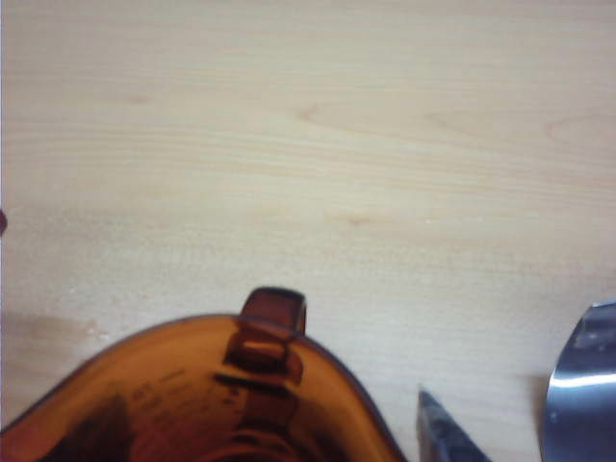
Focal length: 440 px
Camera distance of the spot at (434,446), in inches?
3.6 inches.
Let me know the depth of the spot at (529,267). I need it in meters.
0.168 meters.
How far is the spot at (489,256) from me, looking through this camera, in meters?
0.171 meters.
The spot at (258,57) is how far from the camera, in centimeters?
27.6 centimeters.
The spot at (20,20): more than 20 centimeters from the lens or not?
Yes.
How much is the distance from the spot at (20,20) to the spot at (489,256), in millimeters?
341 millimeters.
